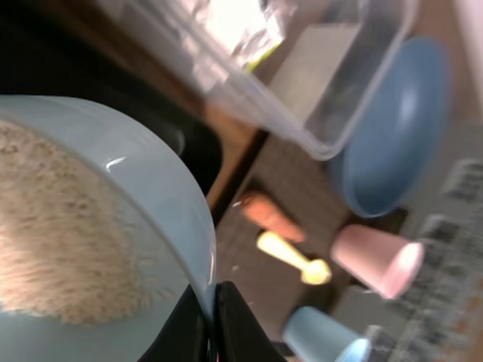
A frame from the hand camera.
Prompt: Ignore everything else; how wide is the pinkish-white cup seen at (376, 254)?
Response: 6.9 cm.

